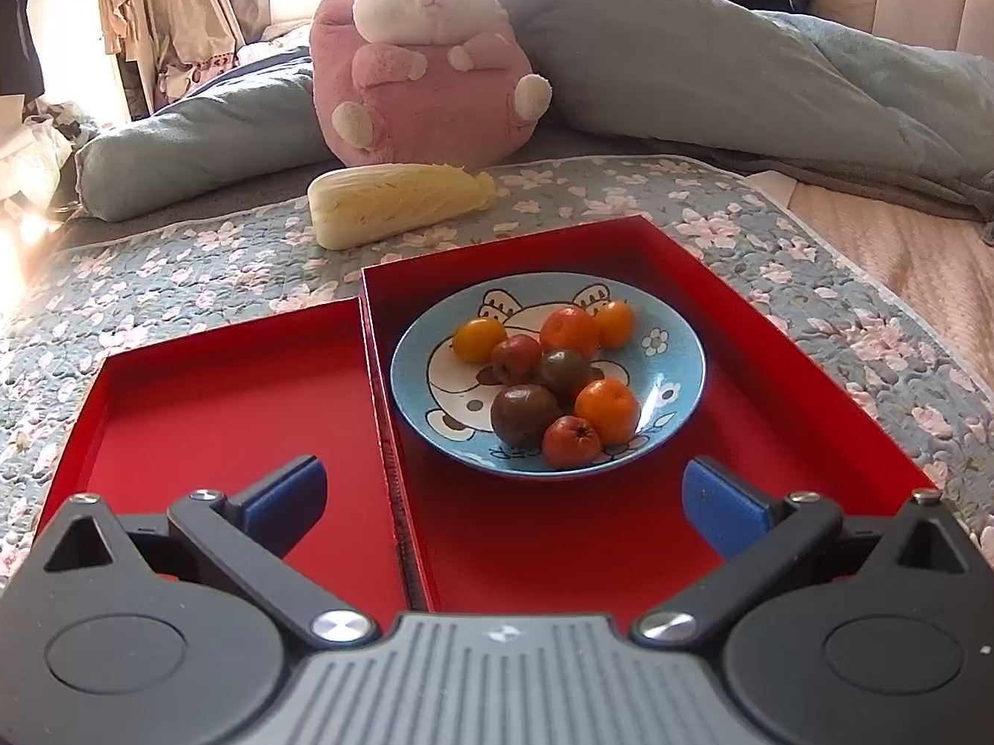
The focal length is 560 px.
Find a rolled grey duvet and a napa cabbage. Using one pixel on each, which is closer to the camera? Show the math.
Rolled grey duvet: at (729, 60), depth ≈ 67.6 cm
Napa cabbage: at (399, 201), depth ≈ 55.1 cm
Depths: 55.1 < 67.6
Closer: napa cabbage
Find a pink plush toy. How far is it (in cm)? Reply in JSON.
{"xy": [425, 60], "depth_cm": 64.1}
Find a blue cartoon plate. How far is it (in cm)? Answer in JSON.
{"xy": [677, 379], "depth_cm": 35.0}
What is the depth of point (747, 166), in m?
0.71
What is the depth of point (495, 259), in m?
0.43
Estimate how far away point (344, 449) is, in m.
0.34
